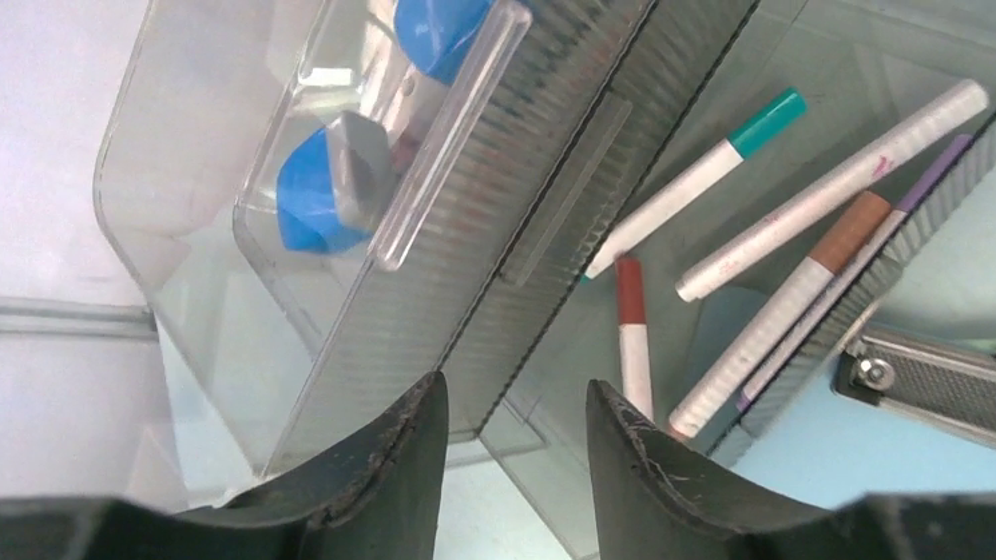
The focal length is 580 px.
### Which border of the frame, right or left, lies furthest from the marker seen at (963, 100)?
left

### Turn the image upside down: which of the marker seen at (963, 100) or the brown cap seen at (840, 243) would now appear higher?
the brown cap

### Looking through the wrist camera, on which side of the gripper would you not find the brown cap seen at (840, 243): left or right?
left

